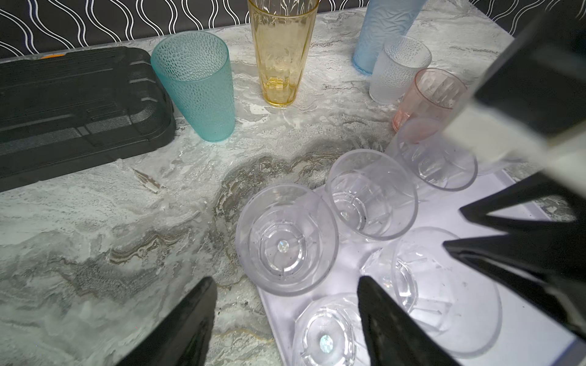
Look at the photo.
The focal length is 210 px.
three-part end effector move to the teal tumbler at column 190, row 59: 11.9 centimeters left, then 9.1 centimeters up, then 21.8 centimeters forward.
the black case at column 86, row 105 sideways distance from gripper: 23.4 centimeters left.
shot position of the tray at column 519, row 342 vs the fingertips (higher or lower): Lower.
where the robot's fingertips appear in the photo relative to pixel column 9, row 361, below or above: Above.
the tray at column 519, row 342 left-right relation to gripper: Right.
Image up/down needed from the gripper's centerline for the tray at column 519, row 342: Down.
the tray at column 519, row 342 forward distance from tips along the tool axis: 5.7 centimeters.
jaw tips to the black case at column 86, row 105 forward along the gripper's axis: 18.2 centimeters.
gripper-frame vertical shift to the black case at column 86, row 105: 4.5 centimeters up.
